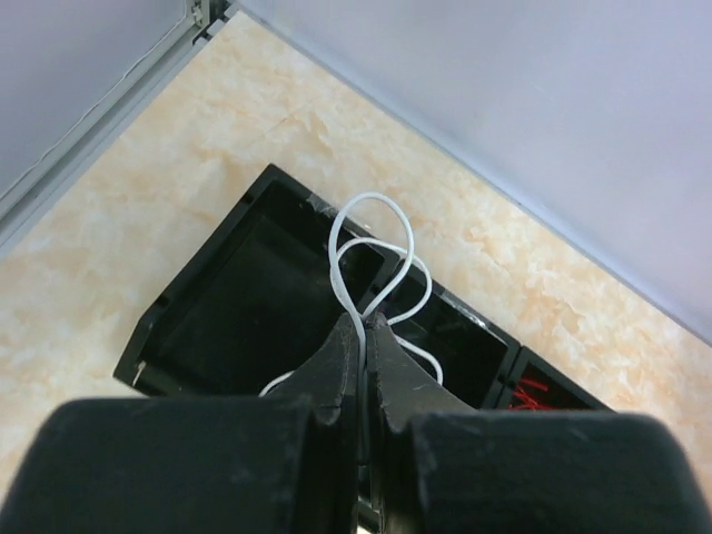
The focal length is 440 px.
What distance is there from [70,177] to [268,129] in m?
0.170

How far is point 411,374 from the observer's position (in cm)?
9.2

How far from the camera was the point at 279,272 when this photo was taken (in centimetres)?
37.6

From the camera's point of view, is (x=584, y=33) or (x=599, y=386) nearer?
(x=584, y=33)

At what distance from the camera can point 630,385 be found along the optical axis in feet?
1.542

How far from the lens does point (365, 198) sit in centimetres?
42.3

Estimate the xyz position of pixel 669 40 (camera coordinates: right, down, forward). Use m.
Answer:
(0.212, -0.156, 0.296)

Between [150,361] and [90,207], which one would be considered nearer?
[150,361]

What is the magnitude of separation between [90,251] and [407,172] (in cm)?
29.4

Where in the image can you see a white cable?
[374, 240]

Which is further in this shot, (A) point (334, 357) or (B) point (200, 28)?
(B) point (200, 28)

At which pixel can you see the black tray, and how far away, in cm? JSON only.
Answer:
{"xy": [199, 324], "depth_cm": 34.5}

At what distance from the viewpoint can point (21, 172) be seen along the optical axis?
347 mm

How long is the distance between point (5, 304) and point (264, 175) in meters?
0.209

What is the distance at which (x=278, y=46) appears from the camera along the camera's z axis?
0.433 m

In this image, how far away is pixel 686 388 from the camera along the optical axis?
49.5 cm

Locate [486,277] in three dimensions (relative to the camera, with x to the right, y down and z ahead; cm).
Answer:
(12.8, 1.0, 44.5)

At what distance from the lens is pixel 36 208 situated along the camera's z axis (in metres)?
0.341

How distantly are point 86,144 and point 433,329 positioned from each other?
344mm
